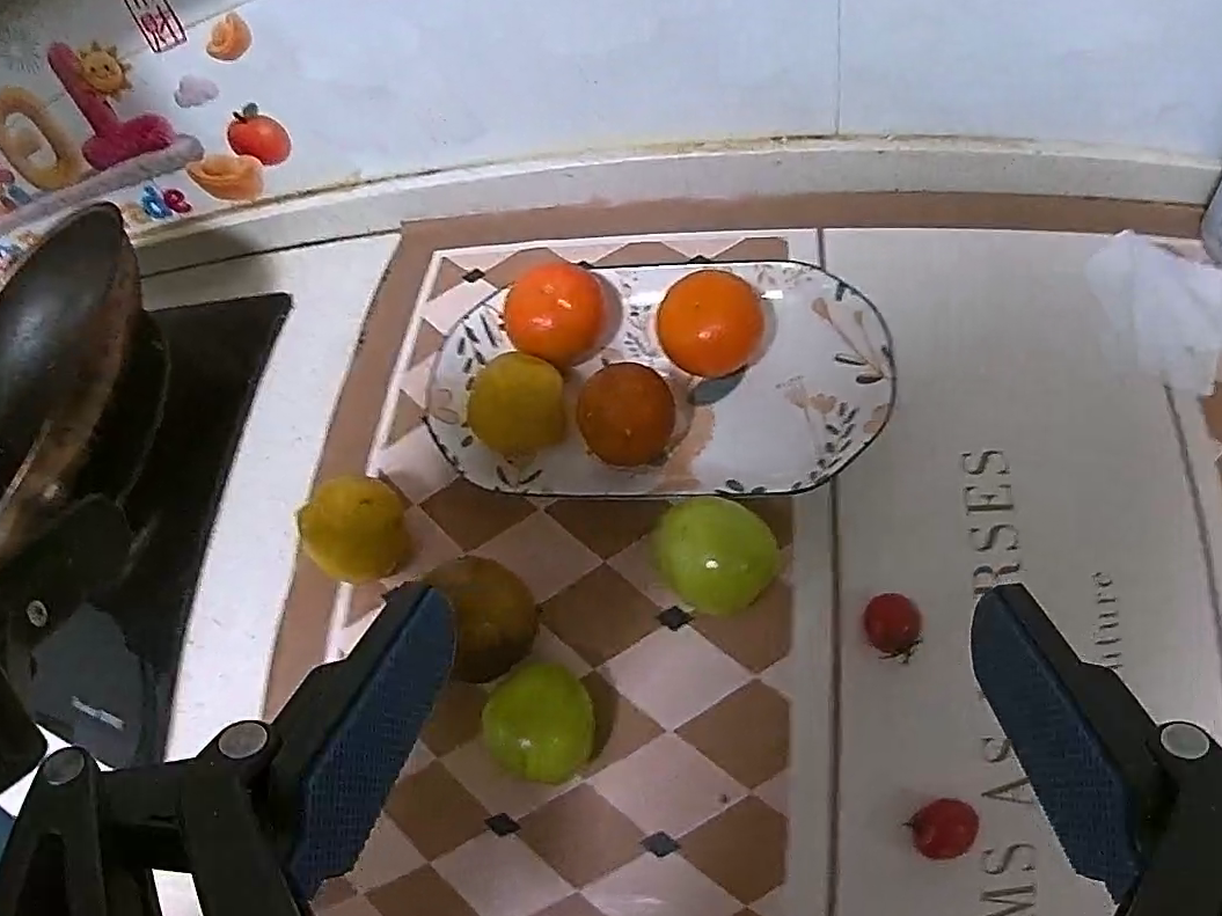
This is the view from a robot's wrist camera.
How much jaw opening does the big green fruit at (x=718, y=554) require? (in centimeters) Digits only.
6.1

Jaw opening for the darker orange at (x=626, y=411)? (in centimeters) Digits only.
5.3

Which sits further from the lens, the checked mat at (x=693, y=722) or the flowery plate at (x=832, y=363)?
flowery plate

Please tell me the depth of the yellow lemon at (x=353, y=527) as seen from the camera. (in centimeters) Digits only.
34.7

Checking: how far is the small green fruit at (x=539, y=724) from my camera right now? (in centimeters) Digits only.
29.3

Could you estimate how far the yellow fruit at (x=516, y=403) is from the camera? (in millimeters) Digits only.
377

